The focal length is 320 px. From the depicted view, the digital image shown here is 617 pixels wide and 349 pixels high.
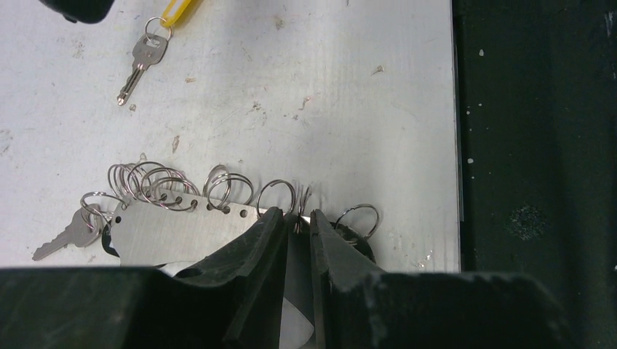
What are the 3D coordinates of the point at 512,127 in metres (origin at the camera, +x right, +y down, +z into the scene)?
(0.097, -0.024, 0.147)

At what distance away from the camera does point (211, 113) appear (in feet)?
0.62

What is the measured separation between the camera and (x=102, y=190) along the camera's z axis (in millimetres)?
194

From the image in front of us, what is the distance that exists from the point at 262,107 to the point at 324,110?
0.04 m

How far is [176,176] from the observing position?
0.18 meters

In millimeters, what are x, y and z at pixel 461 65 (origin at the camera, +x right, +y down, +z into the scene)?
(79, -58, 160)

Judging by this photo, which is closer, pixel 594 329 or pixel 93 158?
pixel 594 329

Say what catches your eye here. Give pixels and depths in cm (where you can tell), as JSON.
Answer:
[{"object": "keyring", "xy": [174, 233]}, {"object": "black strip", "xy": [531, 146], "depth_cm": 14.3}, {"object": "plain silver key", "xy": [62, 236], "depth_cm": 19.3}]

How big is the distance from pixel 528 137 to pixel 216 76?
0.562ft

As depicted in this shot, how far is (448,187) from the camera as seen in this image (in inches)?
5.82

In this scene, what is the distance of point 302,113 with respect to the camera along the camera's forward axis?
174mm

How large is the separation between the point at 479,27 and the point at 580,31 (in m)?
0.04

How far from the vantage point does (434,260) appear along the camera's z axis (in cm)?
14.2

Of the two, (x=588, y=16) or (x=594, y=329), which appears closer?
(x=594, y=329)

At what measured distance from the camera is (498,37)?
15.8 cm

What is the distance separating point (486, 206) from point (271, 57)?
0.461 feet

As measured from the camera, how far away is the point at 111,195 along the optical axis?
0.19 metres
